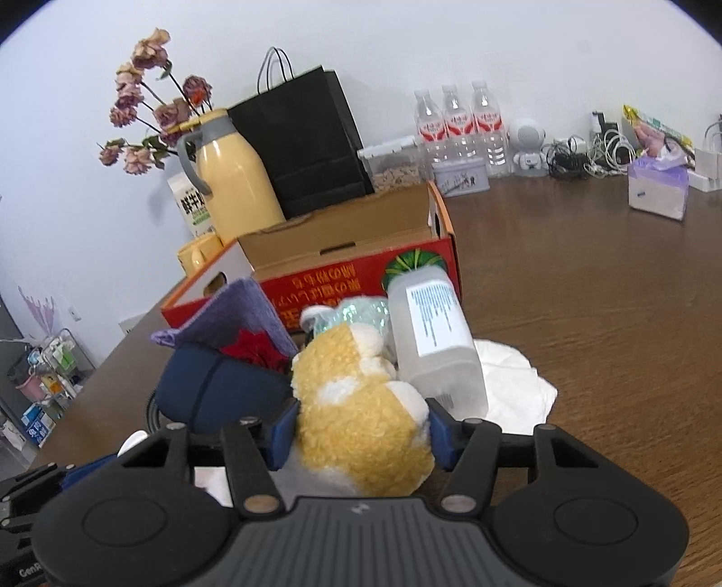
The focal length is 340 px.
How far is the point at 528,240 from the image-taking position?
1.237 ft

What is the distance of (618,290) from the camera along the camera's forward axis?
250mm

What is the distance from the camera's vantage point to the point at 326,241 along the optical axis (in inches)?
20.51

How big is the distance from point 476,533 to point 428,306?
14.6cm

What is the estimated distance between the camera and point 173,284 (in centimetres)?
105.0

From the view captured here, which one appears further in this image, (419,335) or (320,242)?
(320,242)

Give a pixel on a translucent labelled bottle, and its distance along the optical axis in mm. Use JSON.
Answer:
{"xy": [433, 343], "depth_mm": 164}

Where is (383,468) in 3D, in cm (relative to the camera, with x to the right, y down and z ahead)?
(0.7, 5.0, 10.9)

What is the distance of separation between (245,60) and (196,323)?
74.3 centimetres

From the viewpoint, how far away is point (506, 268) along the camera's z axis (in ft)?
1.106

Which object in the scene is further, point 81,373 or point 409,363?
point 81,373

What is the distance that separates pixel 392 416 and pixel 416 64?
2.524 ft

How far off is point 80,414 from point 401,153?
28.39 inches

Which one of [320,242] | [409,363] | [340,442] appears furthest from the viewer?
[320,242]

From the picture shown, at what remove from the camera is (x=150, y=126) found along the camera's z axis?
2.352 ft

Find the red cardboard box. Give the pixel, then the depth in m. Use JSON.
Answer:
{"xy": [361, 280], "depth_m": 0.297}

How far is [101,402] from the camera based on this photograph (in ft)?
1.214

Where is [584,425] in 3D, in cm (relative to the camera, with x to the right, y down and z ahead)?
(13.7, 6.2, 16.7)

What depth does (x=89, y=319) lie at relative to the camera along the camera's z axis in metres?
1.262
